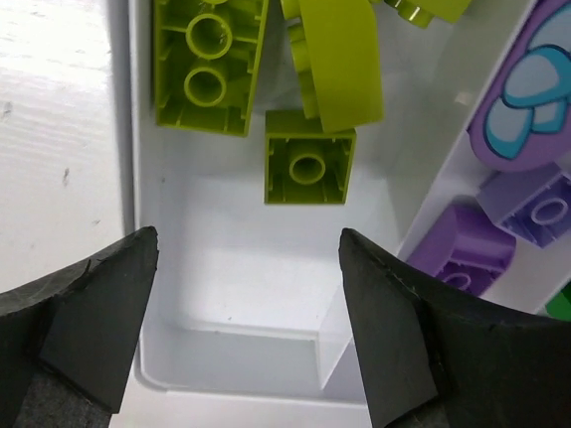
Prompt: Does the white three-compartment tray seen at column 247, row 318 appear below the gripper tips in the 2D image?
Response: Yes.

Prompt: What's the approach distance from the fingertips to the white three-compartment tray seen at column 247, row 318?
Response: 0.009 m.

